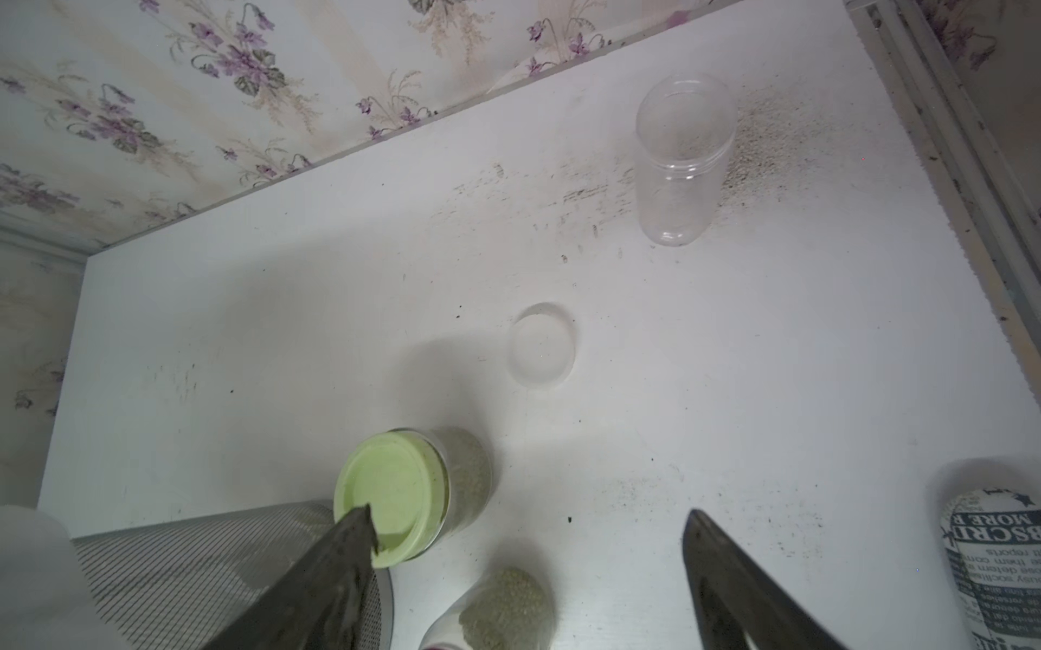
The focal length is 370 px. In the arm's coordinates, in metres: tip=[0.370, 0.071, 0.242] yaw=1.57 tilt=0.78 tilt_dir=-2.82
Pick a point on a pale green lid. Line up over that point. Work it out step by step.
Pale green lid: pixel (392, 475)
Where the gripper would land: (606, 460)
Gap right in the picture ~ -0.138 m
Gap up in the picture ~ -0.006 m
Picture right, in the arm's axes = (cos(yaw), sin(yaw)) = (cos(1.57), sin(1.57)) = (0.001, 1.000)
Picture up, in the arm's axes = (-sin(yaw), cos(yaw)) = (-1.000, 0.001)
Move = gap right * picture right + gap up * picture up = -0.138 * (0.001, 1.000) + (-0.006) * (-1.000, 0.001) = (0.006, -0.138) m
Goal = tip + move = (0.370, 0.071) + (0.006, -0.138) = (0.376, -0.067) m
Length of the move = sqrt(0.006**2 + (-0.138)**2) = 0.138 m
Lined up before the move (within 0.02 m)? 0.138 >= 0.02, so no
